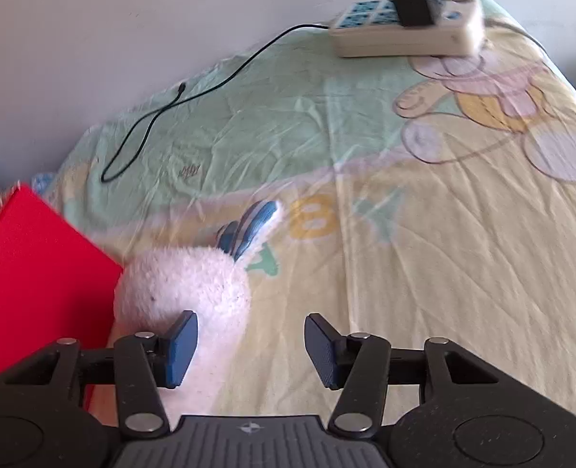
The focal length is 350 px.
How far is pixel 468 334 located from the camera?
6.17 inches

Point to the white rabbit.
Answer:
[194, 295]

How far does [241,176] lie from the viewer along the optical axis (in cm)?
30.7

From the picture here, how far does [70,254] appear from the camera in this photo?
237 mm

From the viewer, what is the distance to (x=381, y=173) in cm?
24.2

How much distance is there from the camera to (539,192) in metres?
0.18

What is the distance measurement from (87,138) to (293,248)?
58.4 centimetres

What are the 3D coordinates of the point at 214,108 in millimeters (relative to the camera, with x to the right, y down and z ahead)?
(-89, -156, 418)

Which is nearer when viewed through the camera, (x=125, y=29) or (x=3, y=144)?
(x=125, y=29)

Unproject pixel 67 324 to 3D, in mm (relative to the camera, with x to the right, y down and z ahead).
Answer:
(-162, 68, 222)

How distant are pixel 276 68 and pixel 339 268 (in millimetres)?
301

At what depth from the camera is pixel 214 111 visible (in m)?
0.41

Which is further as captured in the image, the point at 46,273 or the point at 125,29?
the point at 125,29

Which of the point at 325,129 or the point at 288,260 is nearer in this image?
the point at 288,260

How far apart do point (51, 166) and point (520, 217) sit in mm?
945

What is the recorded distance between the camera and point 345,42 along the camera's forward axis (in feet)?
1.11

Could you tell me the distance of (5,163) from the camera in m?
0.74

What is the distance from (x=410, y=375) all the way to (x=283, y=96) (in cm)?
33.1

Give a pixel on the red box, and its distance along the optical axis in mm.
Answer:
(27, 295), 193 mm
